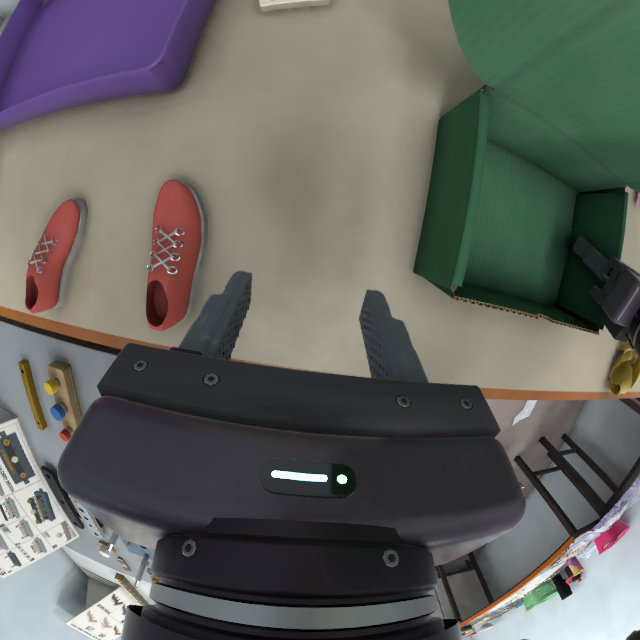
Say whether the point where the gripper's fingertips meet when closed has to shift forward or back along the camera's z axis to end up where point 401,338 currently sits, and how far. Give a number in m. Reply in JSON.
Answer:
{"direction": "back", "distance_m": 0.040}

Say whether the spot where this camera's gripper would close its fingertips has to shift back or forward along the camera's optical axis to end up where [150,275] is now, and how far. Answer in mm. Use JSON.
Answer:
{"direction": "forward", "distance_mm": 57}

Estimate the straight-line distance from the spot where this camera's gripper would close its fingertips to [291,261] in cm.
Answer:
11.7

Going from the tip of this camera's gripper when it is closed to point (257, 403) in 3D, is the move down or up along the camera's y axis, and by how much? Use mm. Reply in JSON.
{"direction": "down", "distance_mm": 33}

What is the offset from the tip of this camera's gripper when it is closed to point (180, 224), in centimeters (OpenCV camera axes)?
(-11.6, -7.1, 6.5)

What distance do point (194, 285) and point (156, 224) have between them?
70 millimetres

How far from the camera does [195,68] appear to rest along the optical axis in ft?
0.662

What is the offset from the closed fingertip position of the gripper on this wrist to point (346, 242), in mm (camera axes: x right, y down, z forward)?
(32, -60, 105)

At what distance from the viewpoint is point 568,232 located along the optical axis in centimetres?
26.8

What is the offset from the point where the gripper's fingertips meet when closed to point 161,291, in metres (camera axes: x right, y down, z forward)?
(-0.140, -0.013, 0.080)

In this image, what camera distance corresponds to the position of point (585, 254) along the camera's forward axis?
0.233m

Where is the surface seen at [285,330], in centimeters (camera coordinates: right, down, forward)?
(-3.5, 1.1, 29.1)

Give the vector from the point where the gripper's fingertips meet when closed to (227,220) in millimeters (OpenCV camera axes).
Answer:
(-80, -81, 93)

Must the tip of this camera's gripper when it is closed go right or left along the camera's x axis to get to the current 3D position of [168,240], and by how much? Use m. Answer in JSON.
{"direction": "left", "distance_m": 0.126}

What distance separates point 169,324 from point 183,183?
132 millimetres

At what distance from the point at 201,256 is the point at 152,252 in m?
0.048

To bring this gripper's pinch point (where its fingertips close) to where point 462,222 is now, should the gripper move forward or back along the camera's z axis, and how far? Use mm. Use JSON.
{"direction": "forward", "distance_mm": 24}

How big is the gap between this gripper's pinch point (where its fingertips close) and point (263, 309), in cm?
13.0

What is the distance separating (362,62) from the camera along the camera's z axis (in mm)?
211

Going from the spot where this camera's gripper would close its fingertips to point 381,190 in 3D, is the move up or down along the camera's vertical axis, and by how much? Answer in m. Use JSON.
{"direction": "up", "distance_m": 0.109}
